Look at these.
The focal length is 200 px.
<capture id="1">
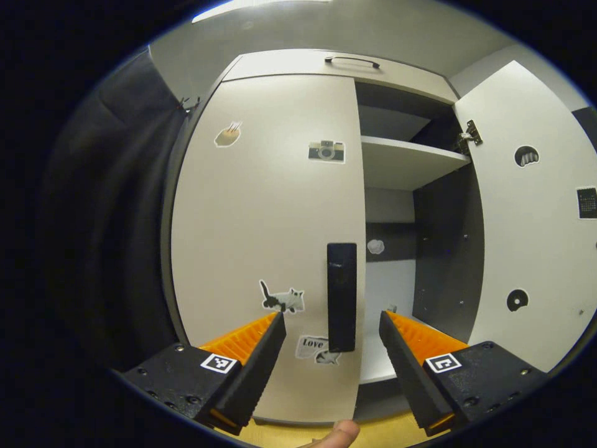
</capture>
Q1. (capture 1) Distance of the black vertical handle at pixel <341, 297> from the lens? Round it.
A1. Approximately 7in

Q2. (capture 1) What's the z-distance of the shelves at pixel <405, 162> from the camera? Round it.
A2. Approximately 13in

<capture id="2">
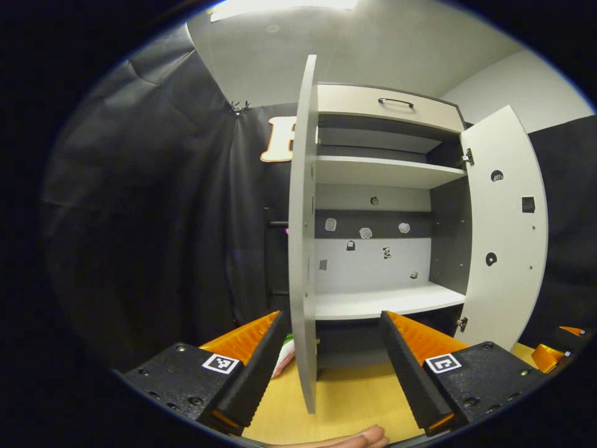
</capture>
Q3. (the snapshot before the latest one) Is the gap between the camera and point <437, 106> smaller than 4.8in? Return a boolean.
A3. False

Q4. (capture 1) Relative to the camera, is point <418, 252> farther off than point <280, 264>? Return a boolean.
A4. True

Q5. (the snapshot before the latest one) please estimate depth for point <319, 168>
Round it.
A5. Approximately 9in

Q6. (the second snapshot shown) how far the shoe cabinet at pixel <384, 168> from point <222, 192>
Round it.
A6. Approximately 26in

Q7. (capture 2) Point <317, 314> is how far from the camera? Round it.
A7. Approximately 18in

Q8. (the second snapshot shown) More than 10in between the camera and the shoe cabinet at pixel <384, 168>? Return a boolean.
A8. True

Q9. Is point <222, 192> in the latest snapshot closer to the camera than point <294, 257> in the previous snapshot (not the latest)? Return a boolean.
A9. False

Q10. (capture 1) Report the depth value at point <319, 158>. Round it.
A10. Approximately 9in

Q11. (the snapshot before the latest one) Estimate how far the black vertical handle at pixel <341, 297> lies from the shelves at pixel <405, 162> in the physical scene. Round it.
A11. Approximately 12in

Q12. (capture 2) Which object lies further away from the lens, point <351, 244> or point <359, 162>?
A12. Point <351, 244>

